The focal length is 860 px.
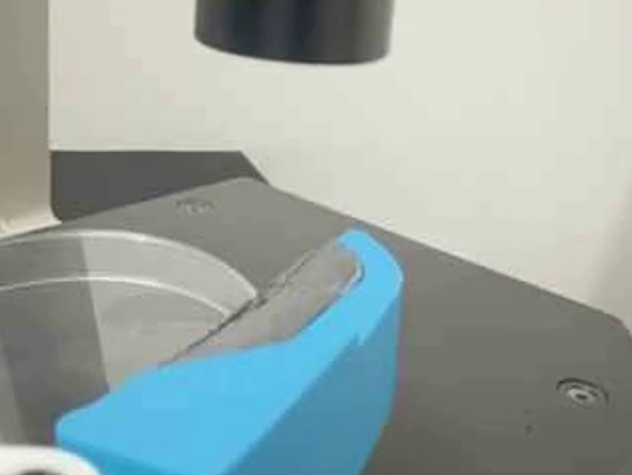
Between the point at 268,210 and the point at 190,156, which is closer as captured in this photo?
the point at 268,210

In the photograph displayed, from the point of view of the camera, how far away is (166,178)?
2.920 feet

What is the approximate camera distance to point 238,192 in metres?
0.332

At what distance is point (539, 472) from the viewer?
0.188 metres

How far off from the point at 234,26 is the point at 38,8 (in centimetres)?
13.7

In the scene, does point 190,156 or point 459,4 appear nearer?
point 459,4

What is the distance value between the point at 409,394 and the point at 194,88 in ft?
2.502

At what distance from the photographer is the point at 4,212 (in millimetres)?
307

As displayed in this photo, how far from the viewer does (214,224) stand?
0.301 meters

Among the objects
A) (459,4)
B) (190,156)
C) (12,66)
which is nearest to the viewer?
(12,66)

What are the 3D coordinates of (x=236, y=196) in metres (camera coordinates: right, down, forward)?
(-0.030, -0.016, 0.329)

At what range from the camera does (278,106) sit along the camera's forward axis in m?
0.921

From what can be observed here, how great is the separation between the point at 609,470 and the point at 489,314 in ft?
0.231

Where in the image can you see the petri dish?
[10, 310]

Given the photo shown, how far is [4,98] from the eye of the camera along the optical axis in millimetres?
292

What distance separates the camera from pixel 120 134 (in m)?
0.954

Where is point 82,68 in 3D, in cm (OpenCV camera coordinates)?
(-24.7, -18.0, 92.2)

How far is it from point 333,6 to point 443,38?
1.526 feet
